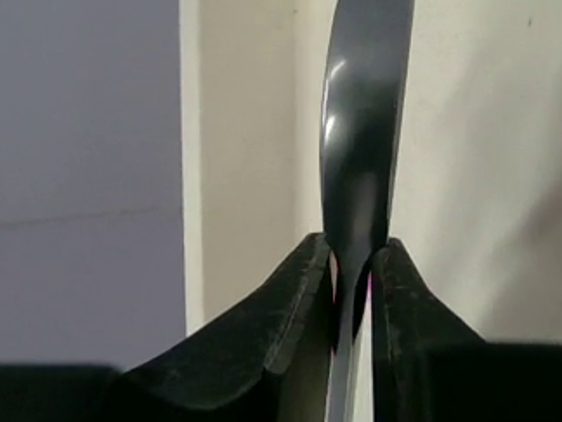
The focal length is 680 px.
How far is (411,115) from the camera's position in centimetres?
18.0

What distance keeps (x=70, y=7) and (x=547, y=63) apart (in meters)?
0.329

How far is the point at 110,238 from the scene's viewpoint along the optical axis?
1.869 feet

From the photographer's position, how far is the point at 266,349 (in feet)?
0.282

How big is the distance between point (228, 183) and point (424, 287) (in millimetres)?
147

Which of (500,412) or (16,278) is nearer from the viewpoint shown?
(500,412)

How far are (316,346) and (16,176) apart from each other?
17.12 inches

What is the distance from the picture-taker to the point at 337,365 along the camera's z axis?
0.433ft

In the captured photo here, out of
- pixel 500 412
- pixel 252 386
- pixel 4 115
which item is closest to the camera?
pixel 500 412

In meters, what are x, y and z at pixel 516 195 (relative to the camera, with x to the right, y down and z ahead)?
(0.052, -0.003, 0.146)

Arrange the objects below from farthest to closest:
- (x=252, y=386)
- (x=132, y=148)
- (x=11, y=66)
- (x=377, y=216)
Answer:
(x=132, y=148) > (x=11, y=66) > (x=377, y=216) > (x=252, y=386)

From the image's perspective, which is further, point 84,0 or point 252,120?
point 84,0

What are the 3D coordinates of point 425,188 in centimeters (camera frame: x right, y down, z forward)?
(3.8, -0.6, 17.6)

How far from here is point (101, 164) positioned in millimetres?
522

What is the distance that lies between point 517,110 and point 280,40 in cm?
11.7

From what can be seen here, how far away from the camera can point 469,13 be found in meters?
0.155

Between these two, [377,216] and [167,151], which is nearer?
[377,216]

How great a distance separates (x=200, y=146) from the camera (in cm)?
24.3

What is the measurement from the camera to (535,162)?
0.460 ft

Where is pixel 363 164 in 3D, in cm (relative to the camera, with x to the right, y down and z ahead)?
(1.3, -0.7, 10.7)

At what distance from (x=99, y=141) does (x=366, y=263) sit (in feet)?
1.332

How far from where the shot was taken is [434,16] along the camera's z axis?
168 millimetres
